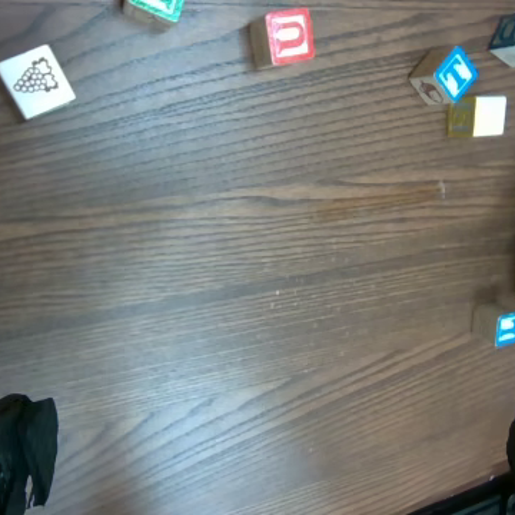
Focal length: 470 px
Q: As a diptych made by cutting this image in two, which panel shows the blue-topped cube at pixel (444, 73), right or left?
A: right
Q: Coming at the yellow cube at pixel (477, 120) from the side nearest the gripper: is that from the right or left in the image?
A: left
